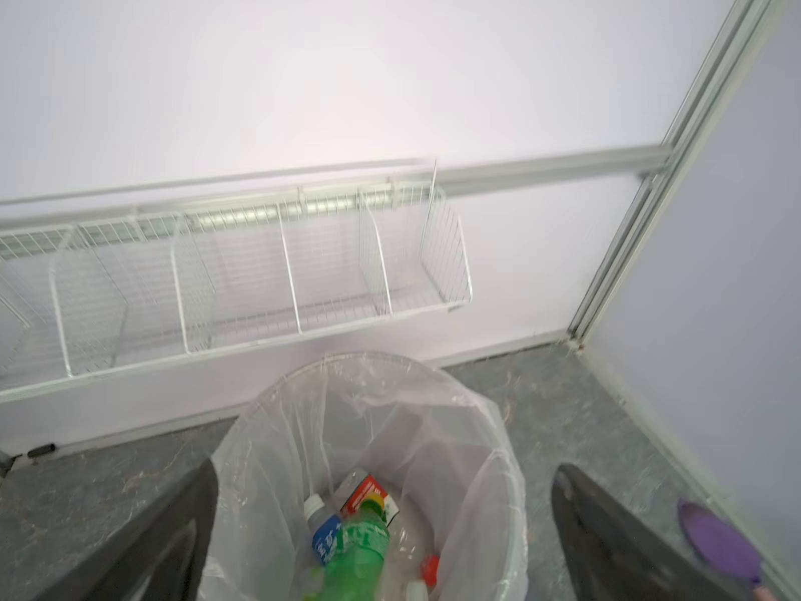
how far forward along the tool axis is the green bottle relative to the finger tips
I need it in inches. 6.6 inches
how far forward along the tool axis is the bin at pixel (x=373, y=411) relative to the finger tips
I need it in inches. 9.8 inches
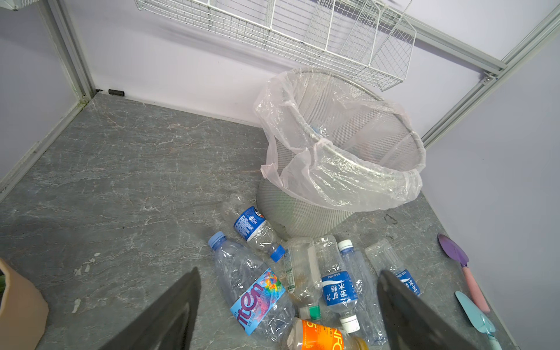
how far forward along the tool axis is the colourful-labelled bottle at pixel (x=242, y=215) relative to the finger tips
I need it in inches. 10.3 inches
